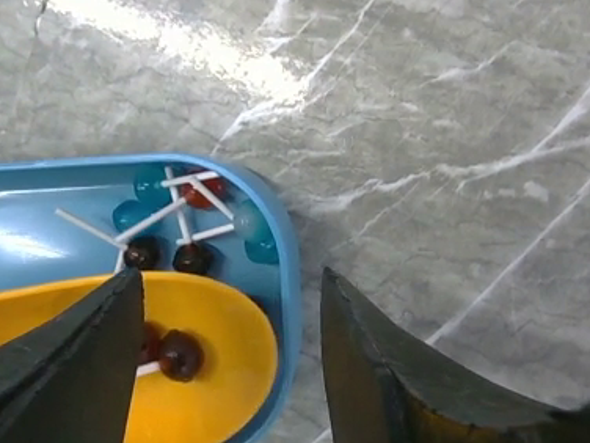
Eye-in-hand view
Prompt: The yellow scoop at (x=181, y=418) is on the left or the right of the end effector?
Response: left

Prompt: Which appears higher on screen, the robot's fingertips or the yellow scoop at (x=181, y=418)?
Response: the robot's fingertips

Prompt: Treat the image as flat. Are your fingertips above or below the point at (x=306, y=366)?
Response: above

